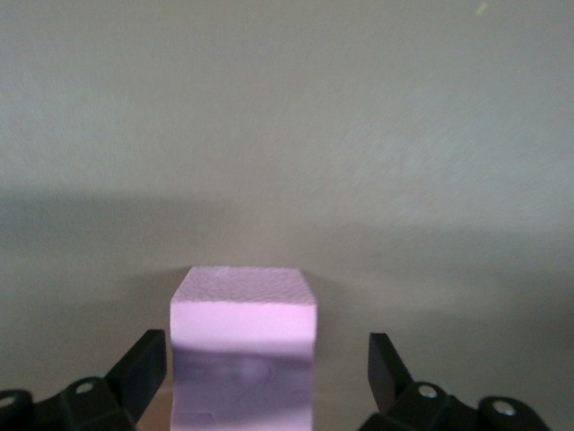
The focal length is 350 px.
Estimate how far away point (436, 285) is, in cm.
20.7
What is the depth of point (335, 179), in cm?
19.5
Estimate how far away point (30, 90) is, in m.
0.17
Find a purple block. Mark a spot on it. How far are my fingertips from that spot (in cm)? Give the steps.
Where the fingertips would meet: pixel (268, 350), depth: about 16.4 cm
Purple block: pixel (244, 321), depth: about 13.3 cm
Ahead = object depth - fingertip depth = 13.3 - 16.4 = -3.1 cm
Right of the fingertips: about -0.7 cm
Down from the fingertips: about -2.3 cm
Straight-line distance = sqrt(ahead^2 + right^2 + down^2) = sqrt((-3.1)^2 + (-0.7)^2 + (-2.3)^2) = 3.9 cm
